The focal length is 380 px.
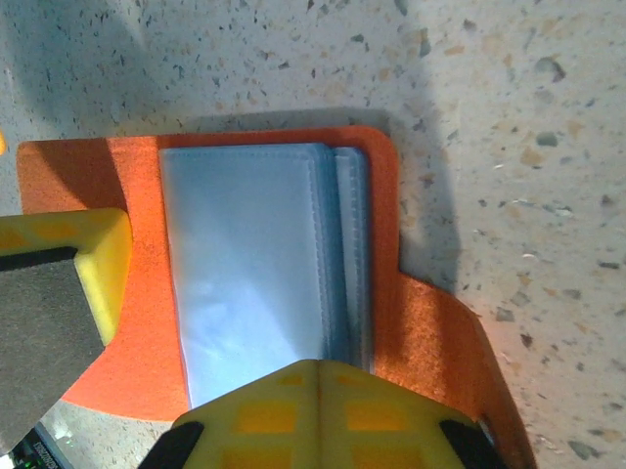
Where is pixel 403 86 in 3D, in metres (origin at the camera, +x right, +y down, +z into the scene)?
(0.017, -0.029, 0.074)

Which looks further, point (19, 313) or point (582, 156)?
point (19, 313)

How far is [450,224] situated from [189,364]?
0.094 m

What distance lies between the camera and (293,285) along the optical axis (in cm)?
9.2

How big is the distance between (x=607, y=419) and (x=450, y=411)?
0.026 m

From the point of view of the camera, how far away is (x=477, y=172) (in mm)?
68

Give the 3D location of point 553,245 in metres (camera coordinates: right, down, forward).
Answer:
(0.040, 0.001, 0.063)

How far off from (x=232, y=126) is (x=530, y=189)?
0.250 feet

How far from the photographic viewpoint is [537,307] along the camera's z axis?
67 mm

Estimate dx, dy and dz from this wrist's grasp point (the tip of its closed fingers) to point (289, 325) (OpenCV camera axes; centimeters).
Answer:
(-0.8, -1.3, 0.3)

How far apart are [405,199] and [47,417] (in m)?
0.400

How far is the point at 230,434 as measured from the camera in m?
0.061

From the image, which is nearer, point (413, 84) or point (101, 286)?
point (413, 84)

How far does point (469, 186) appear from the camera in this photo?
0.070 metres

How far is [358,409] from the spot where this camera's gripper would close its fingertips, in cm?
2.5

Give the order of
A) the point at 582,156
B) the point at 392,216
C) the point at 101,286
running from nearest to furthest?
the point at 582,156
the point at 392,216
the point at 101,286

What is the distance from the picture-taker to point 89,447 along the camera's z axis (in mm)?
271

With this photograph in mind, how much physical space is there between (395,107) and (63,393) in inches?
4.40

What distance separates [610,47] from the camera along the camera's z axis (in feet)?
0.176

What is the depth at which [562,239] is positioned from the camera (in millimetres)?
62

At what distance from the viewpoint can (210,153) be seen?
97 mm

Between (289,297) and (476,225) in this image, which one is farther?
(289,297)

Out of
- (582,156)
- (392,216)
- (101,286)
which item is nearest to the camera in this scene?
(582,156)

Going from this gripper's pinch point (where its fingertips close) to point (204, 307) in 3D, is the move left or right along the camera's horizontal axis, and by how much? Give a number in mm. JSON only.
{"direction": "left", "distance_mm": 34}

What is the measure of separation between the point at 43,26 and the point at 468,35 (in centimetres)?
19.1

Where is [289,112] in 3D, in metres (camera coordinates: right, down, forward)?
(-0.006, -0.030, 0.093)

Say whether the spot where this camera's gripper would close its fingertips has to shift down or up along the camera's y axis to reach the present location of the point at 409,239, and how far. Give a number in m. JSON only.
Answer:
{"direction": "up", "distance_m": 0.034}
